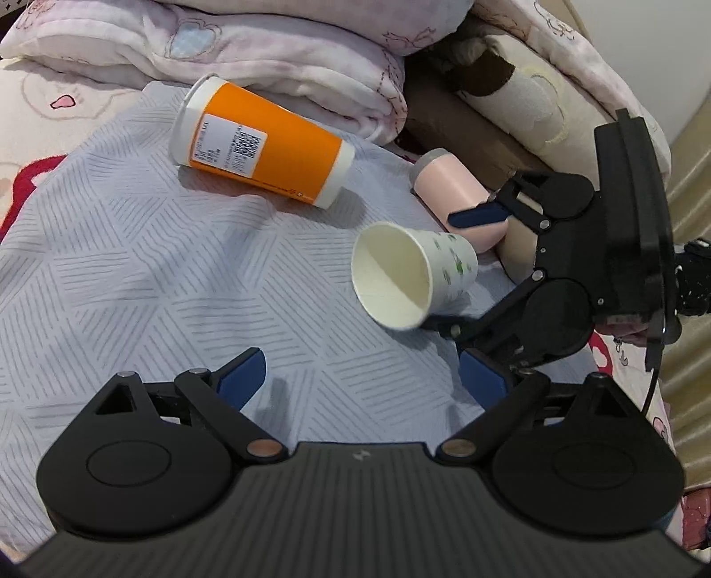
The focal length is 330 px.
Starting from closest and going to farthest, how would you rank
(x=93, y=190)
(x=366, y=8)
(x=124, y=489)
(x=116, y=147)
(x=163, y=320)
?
(x=124, y=489), (x=163, y=320), (x=93, y=190), (x=116, y=147), (x=366, y=8)

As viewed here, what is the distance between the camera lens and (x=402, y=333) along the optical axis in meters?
0.23

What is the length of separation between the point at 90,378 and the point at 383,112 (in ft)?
1.21

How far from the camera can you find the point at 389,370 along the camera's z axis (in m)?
0.21

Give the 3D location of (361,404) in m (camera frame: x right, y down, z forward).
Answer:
(0.001, 0.075, 0.184)

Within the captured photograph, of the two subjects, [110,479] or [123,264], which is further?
[123,264]

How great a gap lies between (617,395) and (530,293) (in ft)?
0.36

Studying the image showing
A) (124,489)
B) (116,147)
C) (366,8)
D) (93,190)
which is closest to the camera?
(124,489)

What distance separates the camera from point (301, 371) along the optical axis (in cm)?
18.2

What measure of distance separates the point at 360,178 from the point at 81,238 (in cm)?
26.2

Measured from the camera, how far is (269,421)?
0.15 meters

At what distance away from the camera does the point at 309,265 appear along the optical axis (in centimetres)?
23.3

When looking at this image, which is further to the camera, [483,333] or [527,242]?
[527,242]

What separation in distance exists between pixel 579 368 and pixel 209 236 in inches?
15.04

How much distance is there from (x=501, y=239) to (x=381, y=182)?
14.2 cm

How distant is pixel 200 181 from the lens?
236mm

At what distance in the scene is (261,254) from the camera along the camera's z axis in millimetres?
219

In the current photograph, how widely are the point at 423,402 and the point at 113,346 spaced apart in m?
0.19

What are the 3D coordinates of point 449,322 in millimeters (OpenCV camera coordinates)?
(58, 30, 207)

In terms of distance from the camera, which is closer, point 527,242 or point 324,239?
point 324,239

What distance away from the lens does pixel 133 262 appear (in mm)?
168

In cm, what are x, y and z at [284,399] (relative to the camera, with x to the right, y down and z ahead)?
(-4.0, 6.7, 16.6)

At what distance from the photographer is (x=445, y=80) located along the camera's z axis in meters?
0.45
